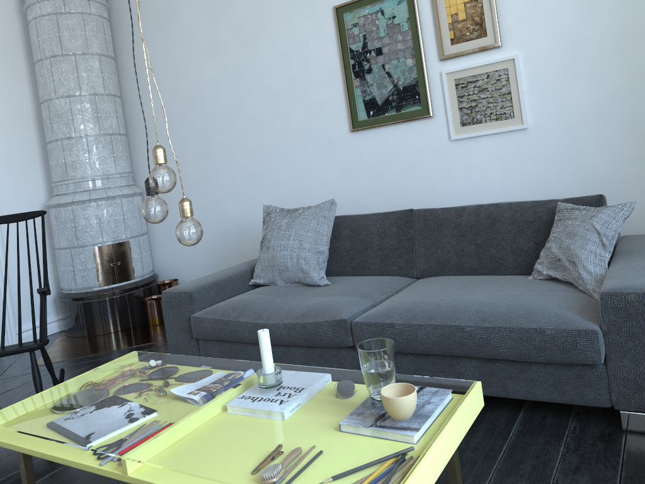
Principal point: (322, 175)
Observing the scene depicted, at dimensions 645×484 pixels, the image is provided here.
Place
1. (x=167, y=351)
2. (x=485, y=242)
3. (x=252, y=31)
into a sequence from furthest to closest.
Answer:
(x=252, y=31) → (x=167, y=351) → (x=485, y=242)

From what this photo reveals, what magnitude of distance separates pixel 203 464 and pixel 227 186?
23.4 feet

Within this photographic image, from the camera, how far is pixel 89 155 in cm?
424

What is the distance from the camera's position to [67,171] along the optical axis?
4.23 meters

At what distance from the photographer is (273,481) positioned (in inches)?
376

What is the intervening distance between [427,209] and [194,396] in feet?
27.1

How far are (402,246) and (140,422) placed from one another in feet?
26.1

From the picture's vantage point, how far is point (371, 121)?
3505mm

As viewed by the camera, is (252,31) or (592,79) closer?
(592,79)

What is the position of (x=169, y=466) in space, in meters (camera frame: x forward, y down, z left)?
(9.08, 4.76, 2.51)

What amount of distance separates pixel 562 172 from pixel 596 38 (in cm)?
70

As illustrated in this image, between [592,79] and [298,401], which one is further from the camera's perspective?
[298,401]

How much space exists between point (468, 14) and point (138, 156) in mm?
2943

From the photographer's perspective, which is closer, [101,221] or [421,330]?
[421,330]

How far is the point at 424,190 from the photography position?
3.37 meters

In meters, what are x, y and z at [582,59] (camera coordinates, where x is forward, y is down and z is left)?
(2.85, -0.60, -1.34)

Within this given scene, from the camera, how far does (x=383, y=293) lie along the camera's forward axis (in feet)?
8.89

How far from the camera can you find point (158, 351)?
11.6ft

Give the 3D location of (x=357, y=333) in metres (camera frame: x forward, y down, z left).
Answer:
(2.32, 0.66, -0.15)

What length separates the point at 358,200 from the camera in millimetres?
3618

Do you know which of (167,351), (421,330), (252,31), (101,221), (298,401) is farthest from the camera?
(298,401)

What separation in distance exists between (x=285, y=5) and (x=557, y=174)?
2072 mm

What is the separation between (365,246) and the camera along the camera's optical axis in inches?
123
